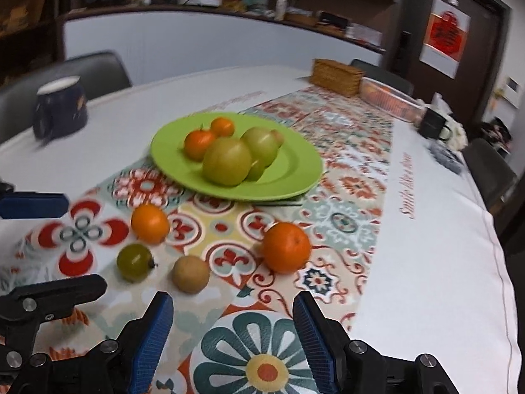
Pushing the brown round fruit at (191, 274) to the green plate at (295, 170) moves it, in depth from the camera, farther
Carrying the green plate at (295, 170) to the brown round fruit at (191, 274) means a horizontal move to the left in the frame.
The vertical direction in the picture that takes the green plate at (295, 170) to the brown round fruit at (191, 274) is down.
